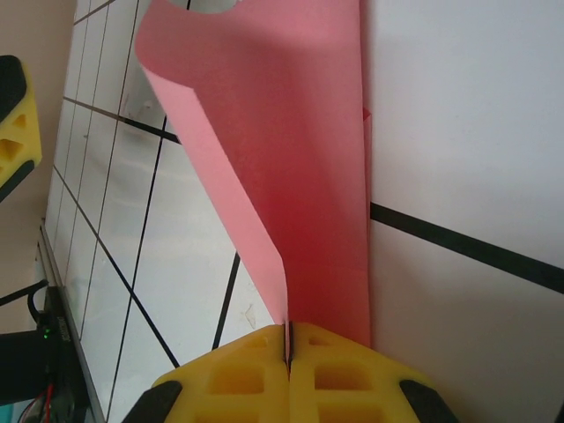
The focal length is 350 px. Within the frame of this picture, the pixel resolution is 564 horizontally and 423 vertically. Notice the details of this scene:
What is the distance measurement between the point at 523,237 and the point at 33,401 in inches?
15.88

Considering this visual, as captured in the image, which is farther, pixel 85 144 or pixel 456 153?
pixel 85 144

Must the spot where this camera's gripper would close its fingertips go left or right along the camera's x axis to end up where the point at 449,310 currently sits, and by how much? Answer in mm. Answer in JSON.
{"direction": "right", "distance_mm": 33}

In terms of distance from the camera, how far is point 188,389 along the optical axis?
0.060 meters

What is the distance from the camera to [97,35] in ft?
1.176

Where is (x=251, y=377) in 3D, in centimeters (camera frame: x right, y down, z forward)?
(-0.6, 3.3, 7.0)

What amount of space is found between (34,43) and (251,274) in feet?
1.856

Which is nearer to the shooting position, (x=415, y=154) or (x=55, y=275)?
(x=415, y=154)

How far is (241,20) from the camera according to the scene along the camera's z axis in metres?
0.105

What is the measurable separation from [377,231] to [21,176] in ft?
0.470

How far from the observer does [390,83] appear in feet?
0.287

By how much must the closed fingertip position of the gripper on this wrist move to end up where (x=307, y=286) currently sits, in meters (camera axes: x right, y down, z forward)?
(0.005, -0.016, -0.003)

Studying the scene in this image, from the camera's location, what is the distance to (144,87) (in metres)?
0.232

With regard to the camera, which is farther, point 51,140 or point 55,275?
point 51,140

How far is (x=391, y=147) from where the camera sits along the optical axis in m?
0.086

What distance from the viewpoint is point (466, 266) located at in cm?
7.1

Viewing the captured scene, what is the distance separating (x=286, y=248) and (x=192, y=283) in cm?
8.1

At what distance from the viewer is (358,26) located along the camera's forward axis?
0.092 metres

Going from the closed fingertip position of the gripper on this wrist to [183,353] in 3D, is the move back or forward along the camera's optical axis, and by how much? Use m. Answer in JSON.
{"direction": "forward", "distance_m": 0.066}

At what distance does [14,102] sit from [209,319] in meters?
0.106

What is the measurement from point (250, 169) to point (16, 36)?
57.7 centimetres

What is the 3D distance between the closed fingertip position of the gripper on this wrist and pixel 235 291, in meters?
0.044

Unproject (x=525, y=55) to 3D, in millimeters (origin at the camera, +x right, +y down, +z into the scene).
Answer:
(46, -30, 65)

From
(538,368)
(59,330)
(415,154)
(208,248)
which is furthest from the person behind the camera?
(59,330)

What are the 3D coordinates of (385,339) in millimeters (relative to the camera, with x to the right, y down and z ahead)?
(25, 30, 83)

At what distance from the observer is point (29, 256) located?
22.41 inches

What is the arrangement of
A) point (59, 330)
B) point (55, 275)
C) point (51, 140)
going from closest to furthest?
point (59, 330), point (55, 275), point (51, 140)
